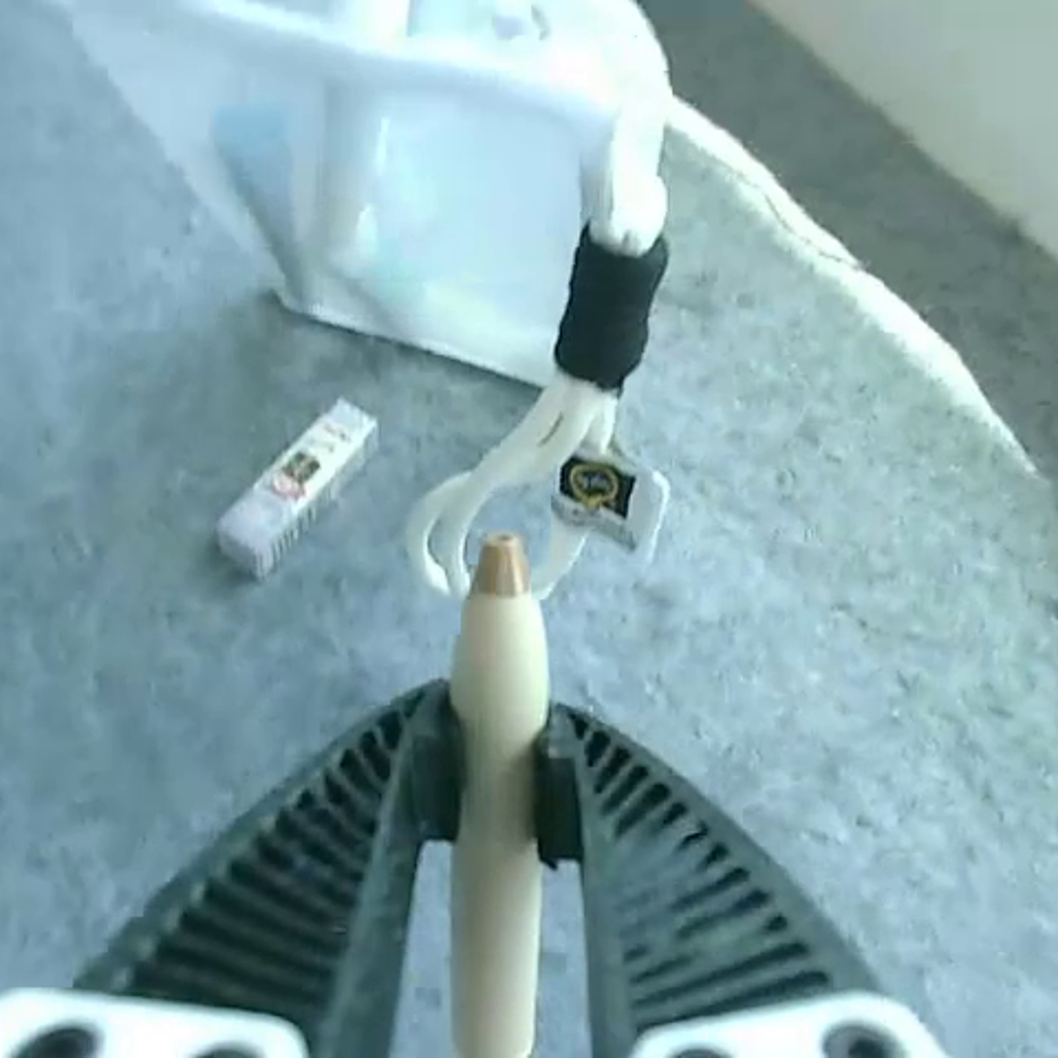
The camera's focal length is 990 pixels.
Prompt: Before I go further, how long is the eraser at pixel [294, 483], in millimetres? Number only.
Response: 59

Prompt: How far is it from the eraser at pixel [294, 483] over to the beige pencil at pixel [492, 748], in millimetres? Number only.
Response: 182

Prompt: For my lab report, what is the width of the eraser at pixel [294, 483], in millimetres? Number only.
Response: 19

